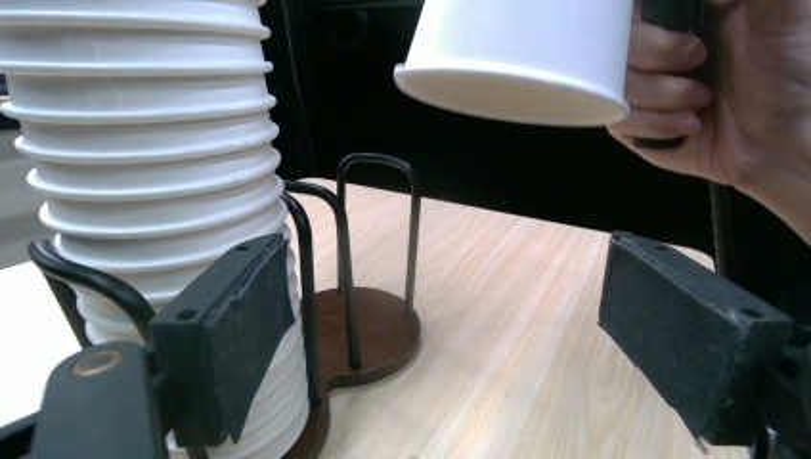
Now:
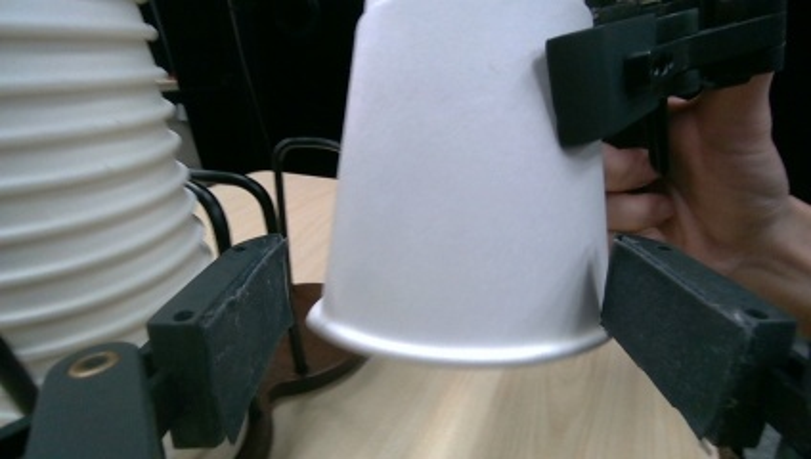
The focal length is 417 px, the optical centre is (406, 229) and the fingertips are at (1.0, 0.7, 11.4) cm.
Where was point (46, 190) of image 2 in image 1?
[190, 196]
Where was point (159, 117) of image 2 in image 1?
[270, 139]
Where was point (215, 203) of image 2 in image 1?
[301, 212]
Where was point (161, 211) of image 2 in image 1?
[262, 218]
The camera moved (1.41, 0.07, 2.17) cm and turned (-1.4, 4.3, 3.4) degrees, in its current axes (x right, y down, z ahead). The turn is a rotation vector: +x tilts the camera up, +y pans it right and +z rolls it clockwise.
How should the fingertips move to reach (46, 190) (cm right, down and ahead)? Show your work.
Match in image 1: (190, 196)
Lens distortion: small
Corrected for the turn = (190, 196) rotated by (1.4, -4.3, -3.4) degrees = (146, 198)
Parallax in x = 146 - 46 = 100 px
Pixels from centre = 146 - 406 = -260 px
Depth = (focal length · move right - pixels from centre · move ahead) / parallax = (417 · 1.41 - (-260) · 2.17) / 100 = (587.97 - (-564.2)) / 100 = 1152.17 / 100 = 11.5 cm
Right of the camera = (x - centre x) · depth / focal length = (46 - 406) · 11.5 / 417 = -9.9 cm
Down from the camera = (y - centre y) · depth / focal length = (190 - 229) · 11.5 / 417 = -1.1 cm
Offset = (right, down, depth) - fingertips = (-9.9, -1.1, 11.5) - (1.0, 0.7, 11.4) = (-10.9, -1.8, 0.1) cm
Would closing now pinch that exact spot? no
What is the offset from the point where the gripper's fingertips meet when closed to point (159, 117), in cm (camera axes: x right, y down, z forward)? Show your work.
Match in image 1: (270, 139)
Lens distortion: small
Corrected for the turn = (270, 139) rotated by (1.4, -4.3, -3.4) degrees = (228, 135)
Parallax in x = 228 - 159 = 69 px
Pixels from centre = 228 - 406 = -178 px
Depth = (focal length · move right - pixels from centre · move ahead) / parallax = (417 · 1.41 - (-178) · 2.17) / 69 = (587.97 - (-386.26)) / 69 = 974.23 / 69 = 14.1 cm
Right of the camera = (x - centre x) · depth / focal length = (159 - 406) · 14.1 / 417 = -8.4 cm
Down from the camera = (y - centre y) · depth / focal length = (117 - 229) · 14.1 / 417 = -3.8 cm
Offset = (right, down, depth) - fingertips = (-8.4, -3.8, 14.1) - (1.0, 0.7, 11.4) = (-9.4, -4.5, 2.7) cm
Would closing now pinch that exact spot? no
